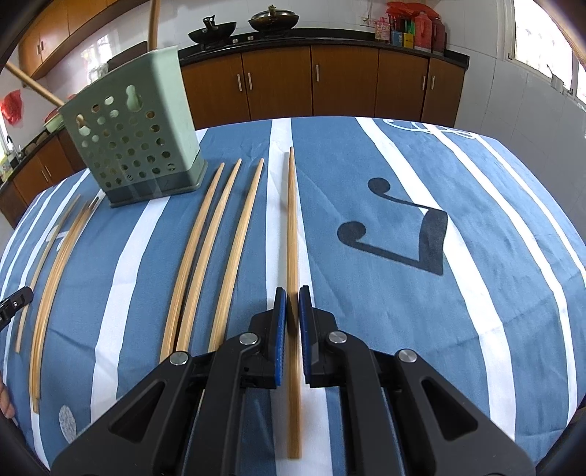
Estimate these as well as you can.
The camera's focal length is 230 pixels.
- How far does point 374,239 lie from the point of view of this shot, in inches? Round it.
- approximately 6 in
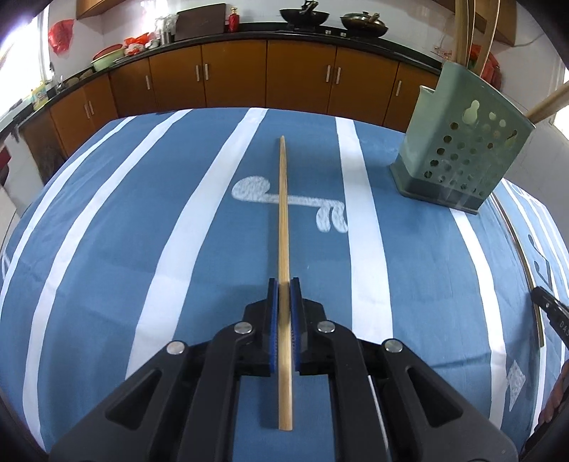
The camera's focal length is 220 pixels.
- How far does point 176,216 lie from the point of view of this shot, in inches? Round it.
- approximately 6 in
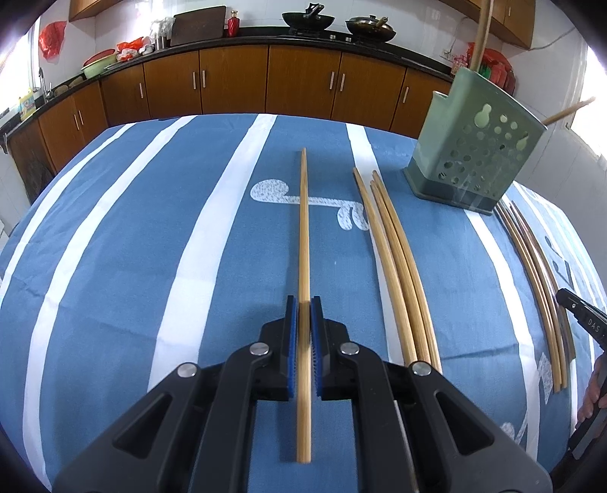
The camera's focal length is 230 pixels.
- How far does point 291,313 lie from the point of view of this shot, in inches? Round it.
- approximately 4 in
